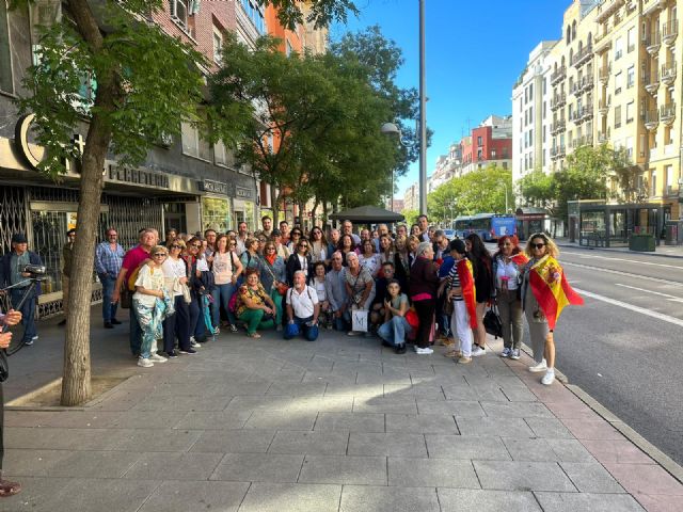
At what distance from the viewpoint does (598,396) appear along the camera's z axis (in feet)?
17.6

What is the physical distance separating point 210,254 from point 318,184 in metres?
12.7

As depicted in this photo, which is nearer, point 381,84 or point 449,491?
point 449,491

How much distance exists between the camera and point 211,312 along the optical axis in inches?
317

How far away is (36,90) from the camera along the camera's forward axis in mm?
4953

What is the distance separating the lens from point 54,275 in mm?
10656

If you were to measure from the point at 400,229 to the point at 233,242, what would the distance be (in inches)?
117

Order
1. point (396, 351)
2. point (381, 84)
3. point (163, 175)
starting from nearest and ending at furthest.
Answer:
point (396, 351) → point (163, 175) → point (381, 84)

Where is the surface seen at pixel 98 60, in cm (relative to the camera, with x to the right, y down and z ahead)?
(-215, -173, 424)

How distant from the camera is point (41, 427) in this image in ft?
14.2

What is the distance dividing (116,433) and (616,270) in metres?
18.5

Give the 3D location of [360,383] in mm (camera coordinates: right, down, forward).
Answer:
(213, 1453, 5461)

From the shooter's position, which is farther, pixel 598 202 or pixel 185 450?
pixel 598 202

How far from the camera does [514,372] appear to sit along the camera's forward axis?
19.3ft

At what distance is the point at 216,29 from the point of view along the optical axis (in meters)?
19.4

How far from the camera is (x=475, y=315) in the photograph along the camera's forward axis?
20.9ft

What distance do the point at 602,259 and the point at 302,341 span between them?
67.5 feet

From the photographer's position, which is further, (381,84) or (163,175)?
(381,84)

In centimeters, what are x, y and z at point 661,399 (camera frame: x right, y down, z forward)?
(347, 156, 521)

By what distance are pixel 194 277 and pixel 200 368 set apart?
1.57 meters

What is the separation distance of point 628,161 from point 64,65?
46.4 m

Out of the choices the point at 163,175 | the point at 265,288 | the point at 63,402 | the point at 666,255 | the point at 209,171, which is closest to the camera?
the point at 63,402

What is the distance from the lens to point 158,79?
4.43 metres
